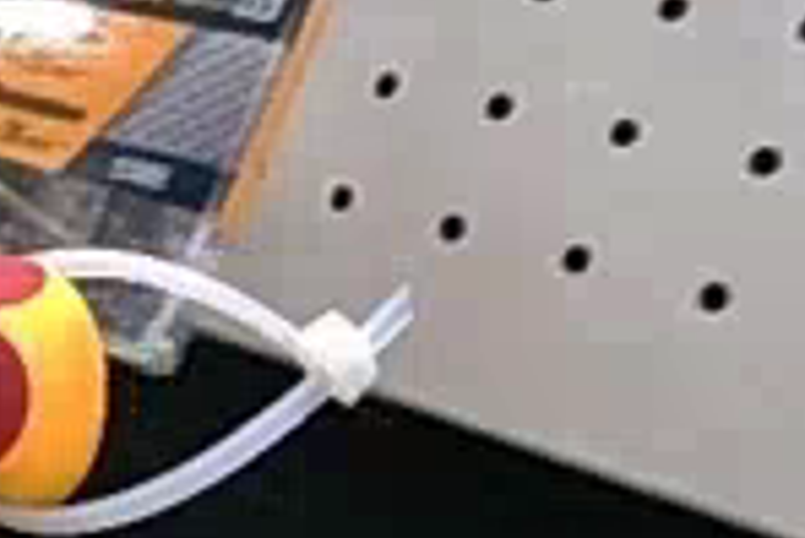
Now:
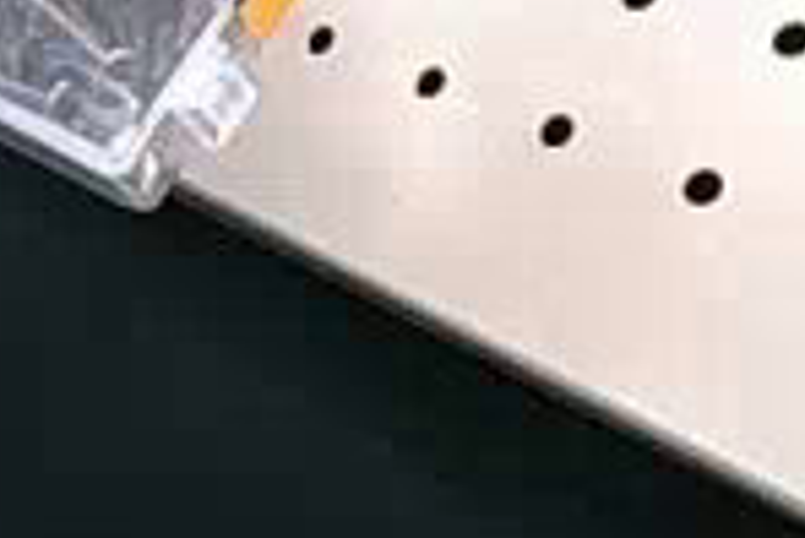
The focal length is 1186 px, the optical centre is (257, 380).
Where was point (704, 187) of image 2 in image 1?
[577, 259]
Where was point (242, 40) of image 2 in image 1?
[220, 243]
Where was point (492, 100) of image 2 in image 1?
[394, 208]
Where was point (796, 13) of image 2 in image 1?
[623, 111]
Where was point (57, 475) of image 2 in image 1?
out of view
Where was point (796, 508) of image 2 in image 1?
[688, 504]
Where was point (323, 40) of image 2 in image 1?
hidden
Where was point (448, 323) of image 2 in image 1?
[391, 397]
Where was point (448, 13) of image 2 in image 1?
[345, 139]
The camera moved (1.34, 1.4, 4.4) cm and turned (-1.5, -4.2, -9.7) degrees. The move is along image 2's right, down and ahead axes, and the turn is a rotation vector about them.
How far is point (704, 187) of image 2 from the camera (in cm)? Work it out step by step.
Same point in image 1: (577, 259)
Lens distortion: small
With the camera's turn undone = (577, 259) rotated by (1.5, 4.2, 9.7) degrees = (692, 289)
Shift in y = 289 - 187 = 102 px
Pixels from centre = 289 - 380 = -91 px
Depth = (focal length · move down - pixels from centre · move ahead) / shift = (1186 · 1.4 - (-91) · 4.4) / 102 = (1660.4 - (-400.4)) / 102 = 2060.8 / 102 = 20.2 cm
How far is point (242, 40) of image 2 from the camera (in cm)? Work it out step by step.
Same point in image 1: (220, 243)
Lens distortion: small
With the camera's turn undone = (220, 243) rotated by (1.5, 4.2, 9.7) degrees = (333, 214)
Shift in y = 214 - 40 = 174 px
Pixels from centre = 214 - 380 = -166 px
Depth = (focal length · move down - pixels from centre · move ahead) / shift = (1186 · 1.4 - (-166) · 4.4) / 174 = (1660.4 - (-730.4)) / 174 = 2390.8 / 174 = 13.7 cm
